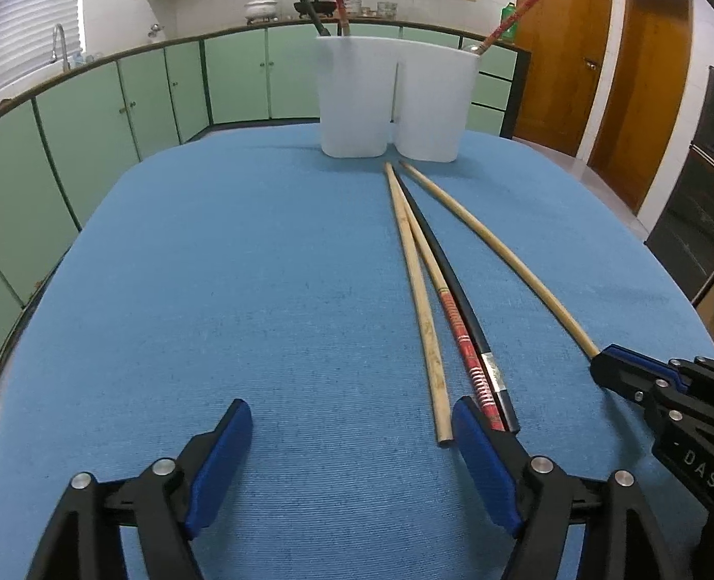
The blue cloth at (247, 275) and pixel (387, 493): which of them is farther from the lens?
The blue cloth at (247, 275).

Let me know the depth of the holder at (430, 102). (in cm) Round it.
25 centimeters.

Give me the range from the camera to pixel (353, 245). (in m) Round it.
0.19 meters.

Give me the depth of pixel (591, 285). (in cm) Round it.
19 centimeters.

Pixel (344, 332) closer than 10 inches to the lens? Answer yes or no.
Yes.

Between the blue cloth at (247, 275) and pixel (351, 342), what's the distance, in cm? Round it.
7 centimeters.

